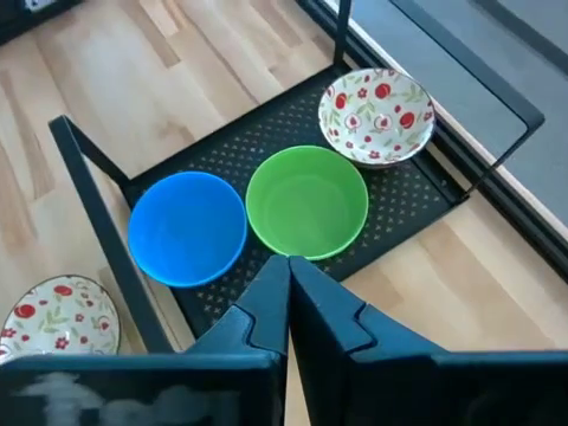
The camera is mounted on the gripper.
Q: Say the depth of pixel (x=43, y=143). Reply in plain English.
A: The estimated depth of pixel (x=43, y=143) from the camera is 0.488 m.
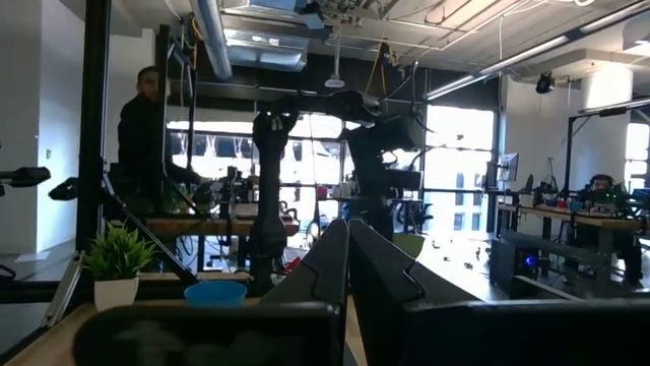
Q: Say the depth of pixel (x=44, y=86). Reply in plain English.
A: The estimated depth of pixel (x=44, y=86) from the camera is 3.363 m.
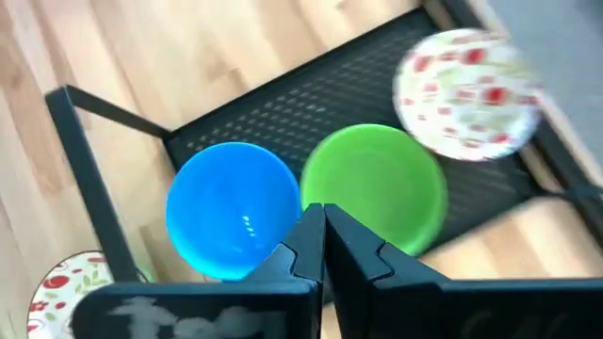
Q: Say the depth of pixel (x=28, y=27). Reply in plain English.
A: The estimated depth of pixel (x=28, y=27) from the camera is 0.372 m.
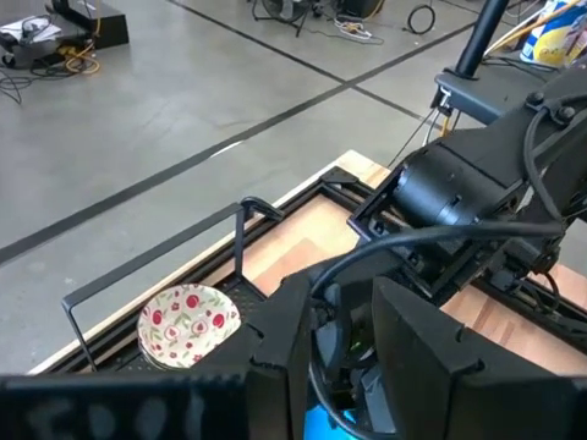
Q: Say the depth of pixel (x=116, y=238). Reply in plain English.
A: The estimated depth of pixel (x=116, y=238) from the camera is 1.760 m.
